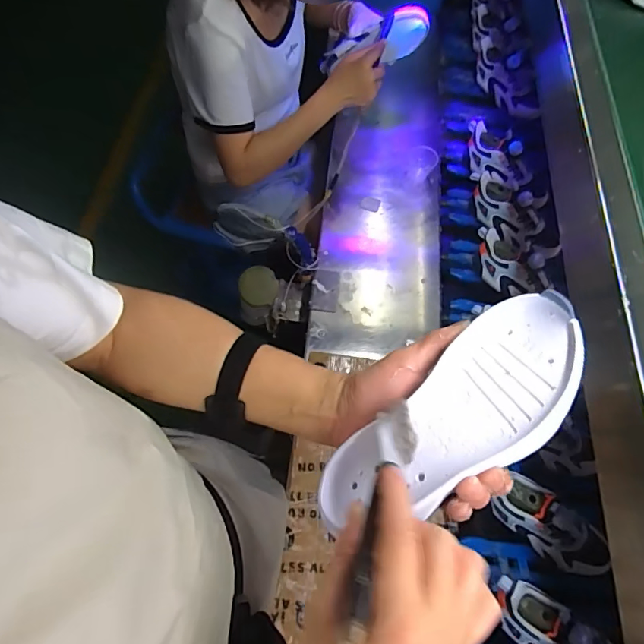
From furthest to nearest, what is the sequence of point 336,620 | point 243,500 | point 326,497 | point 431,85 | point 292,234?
point 431,85 > point 292,234 > point 243,500 > point 326,497 > point 336,620

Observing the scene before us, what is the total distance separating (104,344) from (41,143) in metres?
1.616

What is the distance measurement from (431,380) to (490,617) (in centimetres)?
14.9

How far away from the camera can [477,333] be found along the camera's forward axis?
341 millimetres

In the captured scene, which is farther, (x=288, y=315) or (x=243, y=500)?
(x=288, y=315)

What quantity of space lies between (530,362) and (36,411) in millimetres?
298

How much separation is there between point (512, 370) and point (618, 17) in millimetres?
575

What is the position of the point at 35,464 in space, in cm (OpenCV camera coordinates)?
(-13.8, 6.8, 22.4)

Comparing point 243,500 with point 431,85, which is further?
point 431,85

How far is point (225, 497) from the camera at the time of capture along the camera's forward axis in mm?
442

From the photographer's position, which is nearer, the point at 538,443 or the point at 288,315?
the point at 538,443

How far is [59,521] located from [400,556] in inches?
6.69

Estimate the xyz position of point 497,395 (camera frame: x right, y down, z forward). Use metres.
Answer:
(0.122, 0.051, 0.326)

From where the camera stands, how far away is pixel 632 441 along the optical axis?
65.3 centimetres

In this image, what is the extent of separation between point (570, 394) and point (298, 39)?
791 millimetres

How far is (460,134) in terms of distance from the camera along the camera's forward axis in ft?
3.349

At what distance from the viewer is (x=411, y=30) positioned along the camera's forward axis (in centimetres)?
78.8

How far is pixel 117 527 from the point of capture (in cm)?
26.6

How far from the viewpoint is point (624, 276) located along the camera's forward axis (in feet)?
1.397

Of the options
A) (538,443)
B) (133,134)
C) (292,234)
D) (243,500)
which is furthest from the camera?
(133,134)

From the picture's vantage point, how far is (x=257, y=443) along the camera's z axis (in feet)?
2.874

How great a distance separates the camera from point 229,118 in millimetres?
752

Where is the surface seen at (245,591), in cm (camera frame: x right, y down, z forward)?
(-6.3, 22.3, 38.6)
